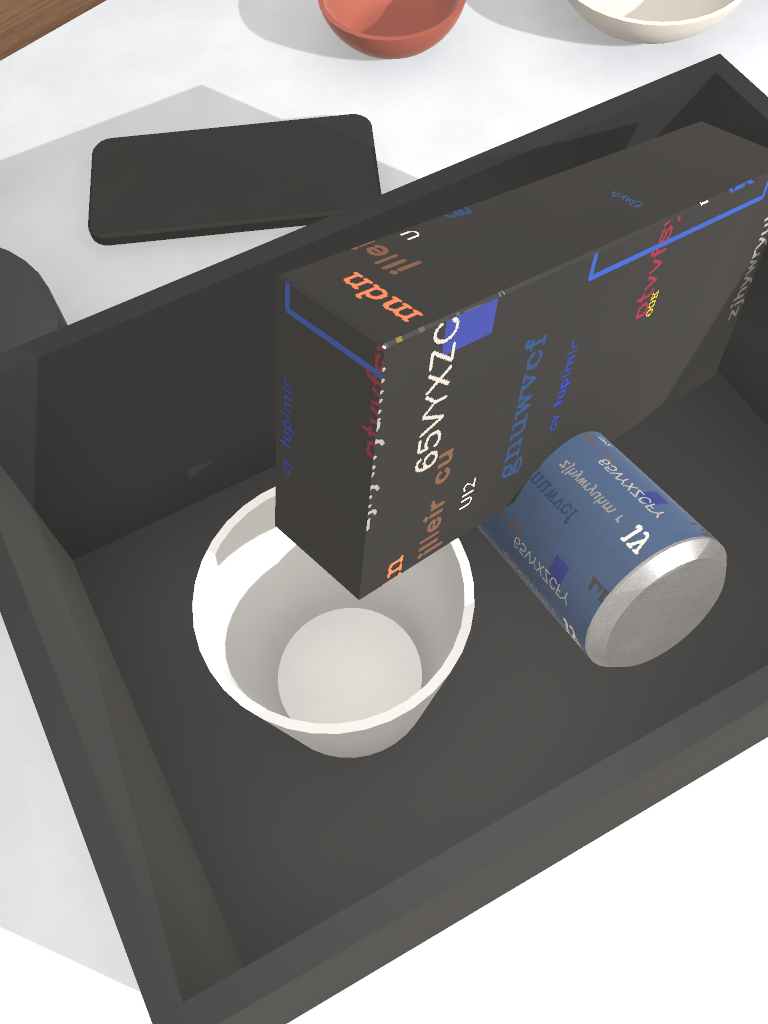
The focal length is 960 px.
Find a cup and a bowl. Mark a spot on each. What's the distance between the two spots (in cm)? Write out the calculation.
Cup: pixel (327, 636), depth ≈ 36.8 cm
Bowl: pixel (391, 24), depth ≈ 54.4 cm
Gap in the image plane ≈ 32.6 cm
Depth gap = 54.4 - 36.8 = 17.6 cm
Distance = sqrt(gap in the image plane^2 + depth gap^2) = sqrt(32.6^2 + 17.6^2) = 37.0 cm
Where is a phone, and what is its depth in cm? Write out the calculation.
Location: (230, 178)
Edge pixels: (90, 193), (376, 165)
Apparent span = sqrt((376 - 90)^2 + (193 - 165)^2) = 287 px
Physical span ≈ 14.5 cm
Depth = focal length * physical span / apparent span = 960 * 14.5 / 287 = 48.5 cm
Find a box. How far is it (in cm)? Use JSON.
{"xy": [503, 343], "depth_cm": 24.8}
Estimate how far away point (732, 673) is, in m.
0.360
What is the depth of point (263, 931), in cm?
32.4
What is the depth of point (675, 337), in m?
0.324
